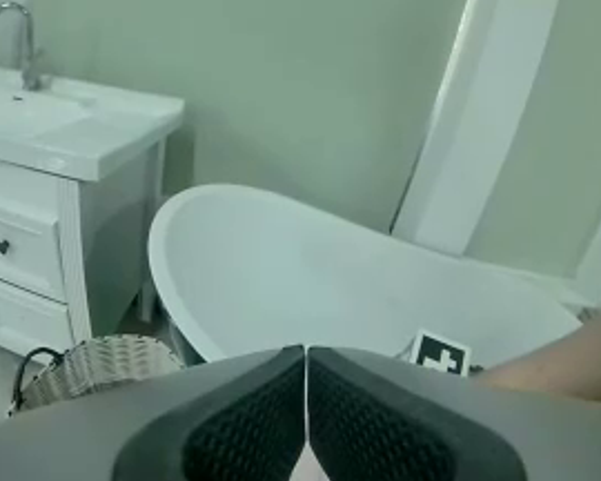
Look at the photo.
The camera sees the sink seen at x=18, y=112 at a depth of 0.802 metres.
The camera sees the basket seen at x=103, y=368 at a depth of 0.714 metres.
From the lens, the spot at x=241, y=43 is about 0.978 metres away.
